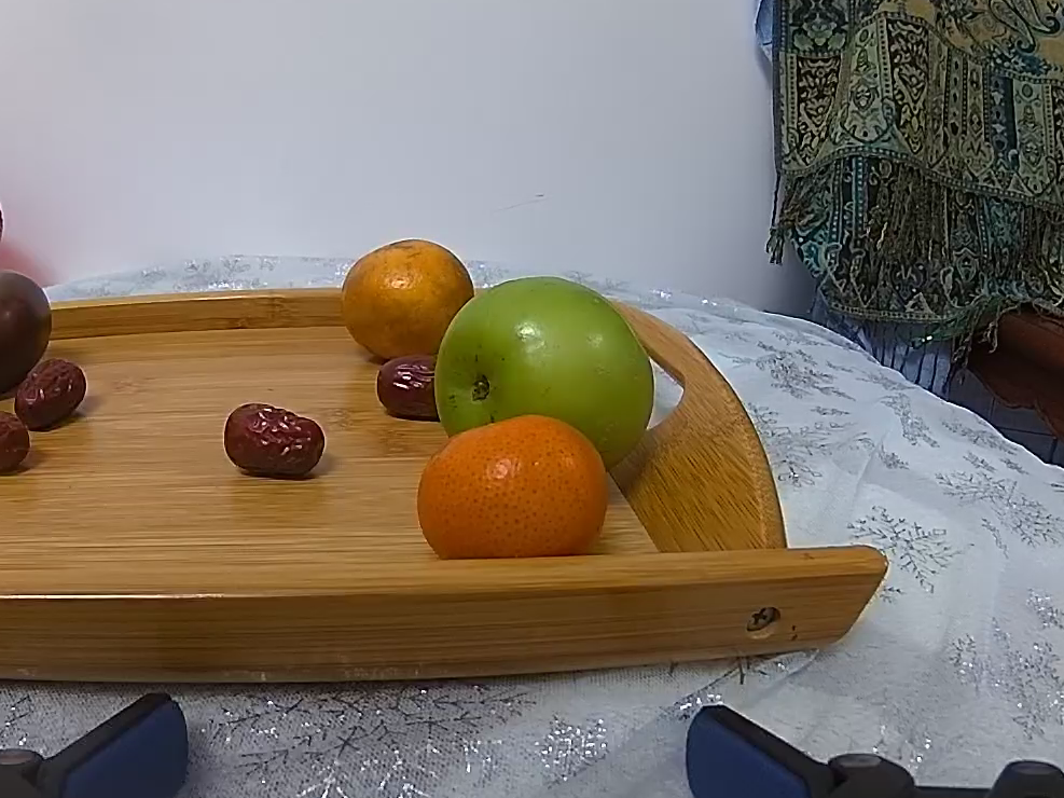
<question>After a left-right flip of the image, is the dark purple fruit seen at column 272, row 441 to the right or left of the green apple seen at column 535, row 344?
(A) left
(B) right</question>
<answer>B</answer>
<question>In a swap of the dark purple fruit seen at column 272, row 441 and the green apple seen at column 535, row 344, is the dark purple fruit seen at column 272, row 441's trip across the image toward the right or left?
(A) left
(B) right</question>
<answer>B</answer>
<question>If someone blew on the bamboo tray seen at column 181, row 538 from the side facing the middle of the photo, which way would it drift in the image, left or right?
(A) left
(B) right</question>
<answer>A</answer>
